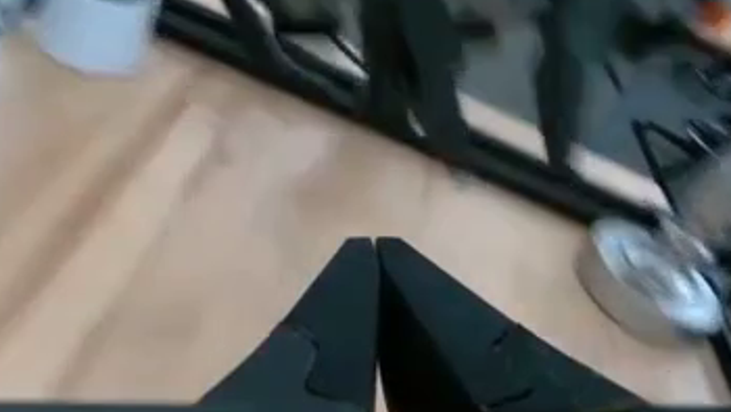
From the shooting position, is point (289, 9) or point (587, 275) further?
point (587, 275)

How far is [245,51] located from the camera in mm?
683

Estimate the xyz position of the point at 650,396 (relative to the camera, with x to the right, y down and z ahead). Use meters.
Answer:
(0.223, 0.148, 0.568)

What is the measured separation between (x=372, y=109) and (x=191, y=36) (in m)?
0.201

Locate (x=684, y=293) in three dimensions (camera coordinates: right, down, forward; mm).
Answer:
(281, 76, 634)

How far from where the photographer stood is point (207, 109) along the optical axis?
2.002 ft

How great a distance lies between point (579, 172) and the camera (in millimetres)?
795

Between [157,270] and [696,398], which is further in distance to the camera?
[696,398]

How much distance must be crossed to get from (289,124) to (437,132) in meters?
0.406

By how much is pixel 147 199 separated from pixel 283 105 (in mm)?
218

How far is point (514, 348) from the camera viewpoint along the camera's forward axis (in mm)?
71

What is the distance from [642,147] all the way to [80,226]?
3.137 meters

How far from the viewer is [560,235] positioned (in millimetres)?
699

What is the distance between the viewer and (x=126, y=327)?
405mm

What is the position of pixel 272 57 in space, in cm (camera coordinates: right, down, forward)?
(-9.6, -15.3, 68.5)

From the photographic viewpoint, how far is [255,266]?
488mm

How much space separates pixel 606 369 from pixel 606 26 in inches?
14.64

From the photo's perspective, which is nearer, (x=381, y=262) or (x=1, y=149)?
(x=381, y=262)

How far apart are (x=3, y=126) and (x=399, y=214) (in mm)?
333

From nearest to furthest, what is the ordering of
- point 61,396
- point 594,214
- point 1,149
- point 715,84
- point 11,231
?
point 61,396, point 11,231, point 1,149, point 594,214, point 715,84

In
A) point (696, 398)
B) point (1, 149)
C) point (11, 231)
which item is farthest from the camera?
point (696, 398)

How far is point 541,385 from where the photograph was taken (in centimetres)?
6.4

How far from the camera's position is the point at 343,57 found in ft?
2.473
